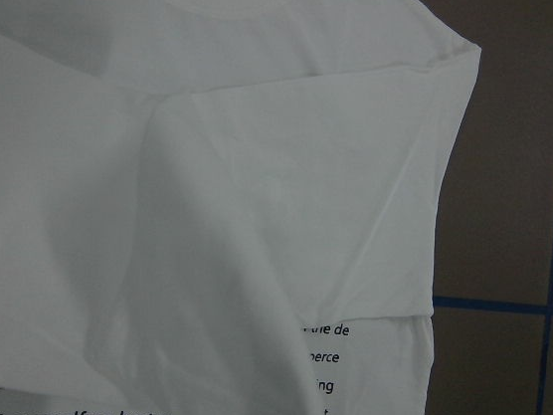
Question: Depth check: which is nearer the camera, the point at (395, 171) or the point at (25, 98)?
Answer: I'd say the point at (25, 98).

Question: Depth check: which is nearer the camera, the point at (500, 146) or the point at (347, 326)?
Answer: I'd say the point at (347, 326).

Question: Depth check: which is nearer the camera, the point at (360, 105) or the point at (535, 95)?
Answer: I'd say the point at (360, 105).

